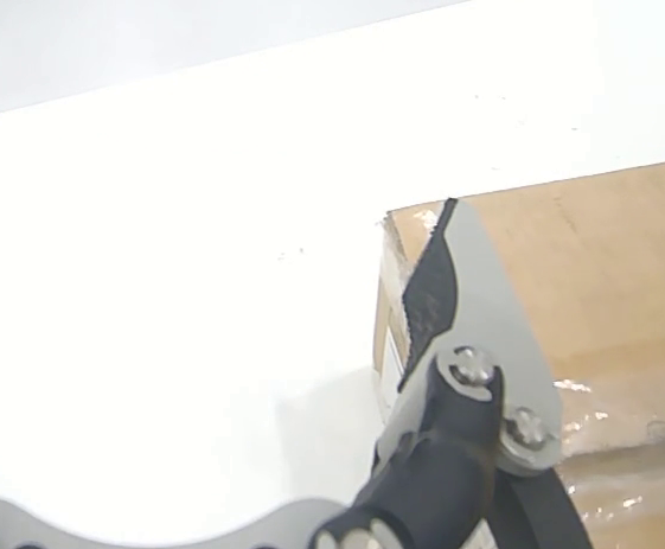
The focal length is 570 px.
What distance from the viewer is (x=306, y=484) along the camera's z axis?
38.2cm

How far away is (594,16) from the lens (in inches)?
25.13

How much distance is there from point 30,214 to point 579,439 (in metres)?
0.457

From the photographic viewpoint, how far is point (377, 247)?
479 millimetres

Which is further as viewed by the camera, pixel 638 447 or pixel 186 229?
pixel 186 229

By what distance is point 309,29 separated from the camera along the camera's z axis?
164.9cm

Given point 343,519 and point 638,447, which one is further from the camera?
point 638,447

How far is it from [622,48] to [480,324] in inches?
23.90

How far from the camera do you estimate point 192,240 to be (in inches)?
18.90

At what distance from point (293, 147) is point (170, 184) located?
12.2 centimetres

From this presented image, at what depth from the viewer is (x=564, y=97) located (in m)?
0.572

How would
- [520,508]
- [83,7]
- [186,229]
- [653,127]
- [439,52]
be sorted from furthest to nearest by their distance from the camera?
[83,7]
[439,52]
[653,127]
[186,229]
[520,508]

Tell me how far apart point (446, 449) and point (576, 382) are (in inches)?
6.81

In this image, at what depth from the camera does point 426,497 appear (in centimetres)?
8.2

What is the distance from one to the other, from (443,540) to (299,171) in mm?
462

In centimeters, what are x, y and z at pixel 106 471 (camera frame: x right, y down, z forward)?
(-14.7, 13.4, 37.5)

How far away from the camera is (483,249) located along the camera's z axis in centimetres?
11.9

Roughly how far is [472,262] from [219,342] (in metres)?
0.335

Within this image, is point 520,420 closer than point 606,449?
Yes

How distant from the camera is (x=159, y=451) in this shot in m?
0.385

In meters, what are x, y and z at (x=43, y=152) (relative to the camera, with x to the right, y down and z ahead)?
(-0.297, -0.123, 0.539)

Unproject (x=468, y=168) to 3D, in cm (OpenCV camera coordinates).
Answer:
(11.3, -9.1, 52.6)

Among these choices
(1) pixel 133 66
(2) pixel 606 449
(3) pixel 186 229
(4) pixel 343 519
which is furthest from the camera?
(1) pixel 133 66
